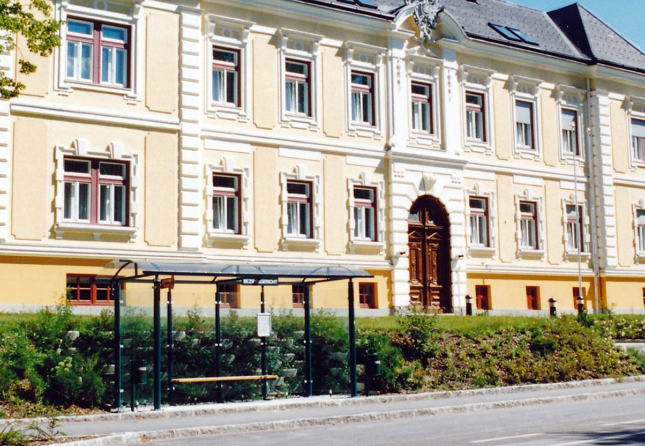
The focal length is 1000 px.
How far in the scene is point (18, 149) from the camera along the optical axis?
83.5ft

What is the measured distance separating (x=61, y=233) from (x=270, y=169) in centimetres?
703

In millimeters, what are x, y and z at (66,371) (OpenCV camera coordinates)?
(-4616, 2662, 18249)

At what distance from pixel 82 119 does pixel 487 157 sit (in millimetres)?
15635

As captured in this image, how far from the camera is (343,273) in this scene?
20.5 meters

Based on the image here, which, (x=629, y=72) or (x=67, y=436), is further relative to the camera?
(x=629, y=72)

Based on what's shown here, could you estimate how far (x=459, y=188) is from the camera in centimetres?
3474

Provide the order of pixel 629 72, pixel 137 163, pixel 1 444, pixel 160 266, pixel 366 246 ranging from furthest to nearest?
pixel 629 72
pixel 366 246
pixel 137 163
pixel 160 266
pixel 1 444

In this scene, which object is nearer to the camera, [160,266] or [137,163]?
[160,266]

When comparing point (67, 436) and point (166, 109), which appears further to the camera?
point (166, 109)

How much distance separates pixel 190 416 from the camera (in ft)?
58.9

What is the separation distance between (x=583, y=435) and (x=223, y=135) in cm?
1707

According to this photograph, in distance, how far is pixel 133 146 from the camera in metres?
27.3

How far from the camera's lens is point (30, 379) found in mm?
17904

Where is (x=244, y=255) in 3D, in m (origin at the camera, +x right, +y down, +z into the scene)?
(-2.26, 0.94, 29.17)

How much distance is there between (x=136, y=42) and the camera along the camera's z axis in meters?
27.5

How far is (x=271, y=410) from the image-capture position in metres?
19.1

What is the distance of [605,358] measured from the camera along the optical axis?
1001 inches

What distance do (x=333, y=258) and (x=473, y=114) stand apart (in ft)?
28.5

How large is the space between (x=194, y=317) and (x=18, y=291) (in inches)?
250

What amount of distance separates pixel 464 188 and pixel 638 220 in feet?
30.8

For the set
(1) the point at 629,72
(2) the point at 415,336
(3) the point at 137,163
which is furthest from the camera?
(1) the point at 629,72

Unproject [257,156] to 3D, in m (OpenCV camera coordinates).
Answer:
(-1.94, -1.99, 30.05)
